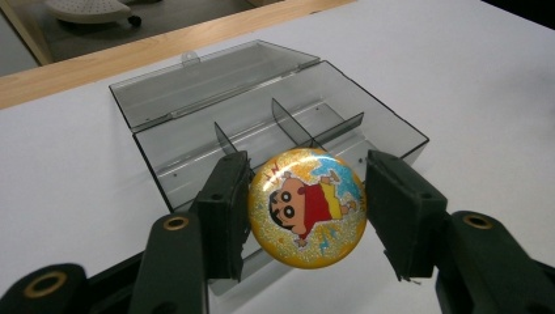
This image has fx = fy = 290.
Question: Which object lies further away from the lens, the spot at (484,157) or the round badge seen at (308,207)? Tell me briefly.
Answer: Probably the spot at (484,157).

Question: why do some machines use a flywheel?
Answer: A flywheel stores rotational energy and helps keep the machine's speed steady.

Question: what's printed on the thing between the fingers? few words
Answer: cartoon character in a red top

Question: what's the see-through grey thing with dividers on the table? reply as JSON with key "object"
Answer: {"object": "compartment box"}

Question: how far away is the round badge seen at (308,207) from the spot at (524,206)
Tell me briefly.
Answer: Close to 243 millimeters.

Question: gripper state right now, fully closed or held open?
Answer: The gripper is held partly open, with its fingers on either side of an object.

